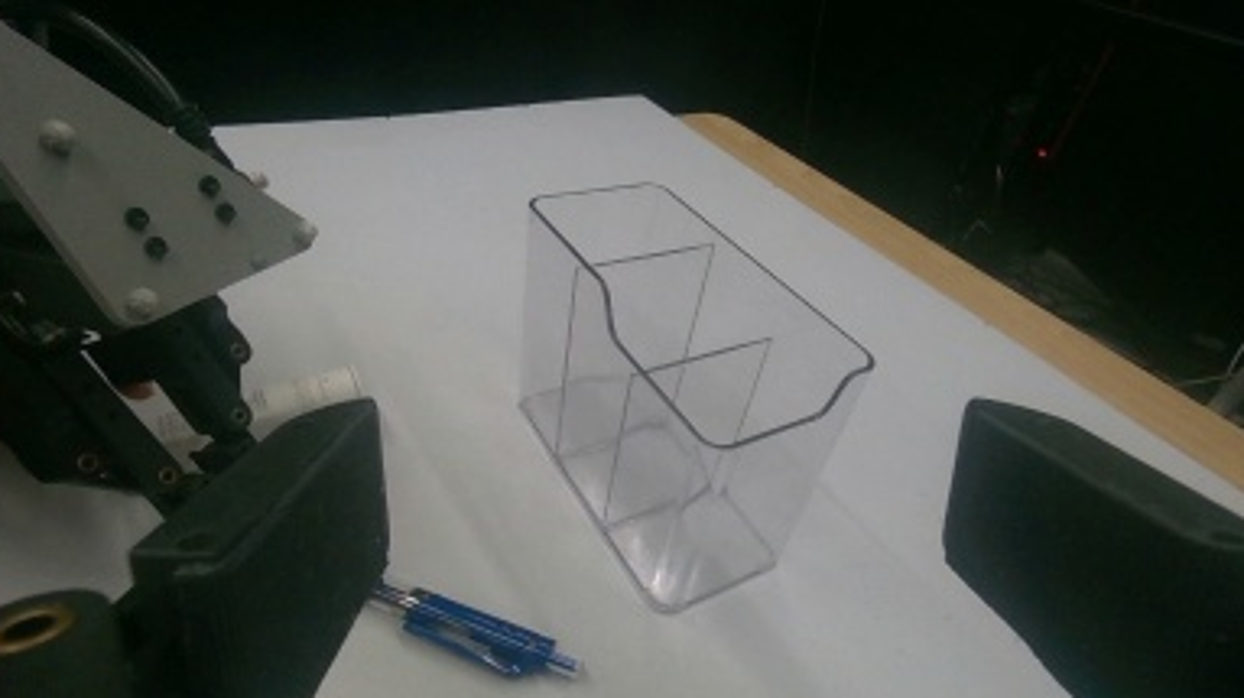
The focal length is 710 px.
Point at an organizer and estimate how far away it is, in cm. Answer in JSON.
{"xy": [693, 378], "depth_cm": 24.0}
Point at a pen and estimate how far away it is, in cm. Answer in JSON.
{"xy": [472, 634], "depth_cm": 22.9}
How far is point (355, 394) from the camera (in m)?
0.291
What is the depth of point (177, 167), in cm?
16.6
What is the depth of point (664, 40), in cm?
124.3
